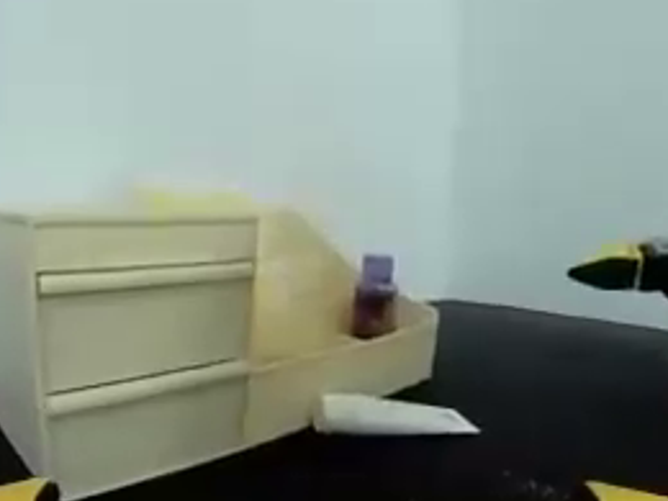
Which one is more in the foreground, the point at <196, 57> or the point at <605, 209>? Format: JSON
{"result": "point at <196, 57>"}
Camera distance of the point at <150, 11>, in inches? Format: JSON
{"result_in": 18}
Along the camera's depth axis, how much farther is the point at <440, 11> than the point at <96, 391>, in inches? Format: JSON
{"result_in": 23}
Estimate the camera's range to the point at <414, 42>. Report lengths in inches. Format: JSON
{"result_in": 30}
I need the actual distance from the point at <196, 57> to the point at <440, 11>, not the on-screen one. Report lengths in inches. Format: JSON
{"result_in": 19}
Compute the depth of the point at <430, 8> in camera coordinates. Report lengths in inches. Format: JSON
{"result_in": 31}
Kindly provide the distance between the point at <150, 11> and the point at <414, 42>. Report lengths in inches. Format: JSON
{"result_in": 17}
